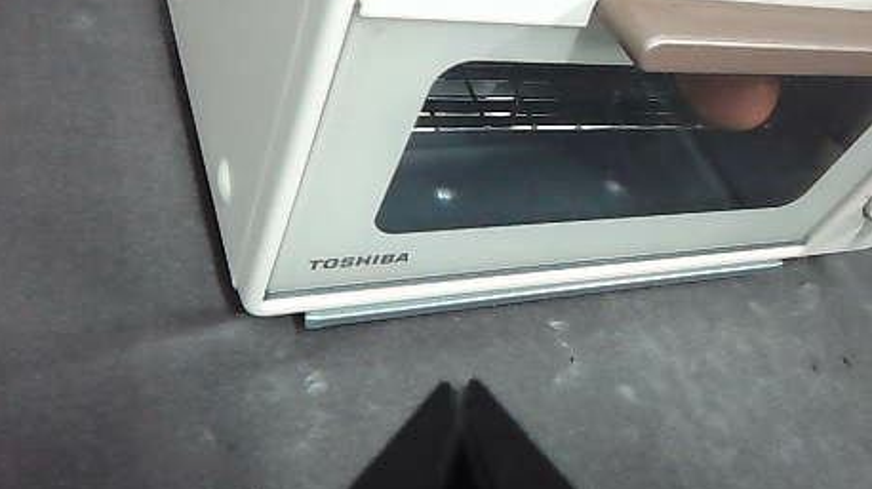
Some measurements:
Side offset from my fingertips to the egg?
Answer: 9.9 cm right
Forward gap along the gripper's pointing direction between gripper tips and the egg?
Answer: About 21.1 cm
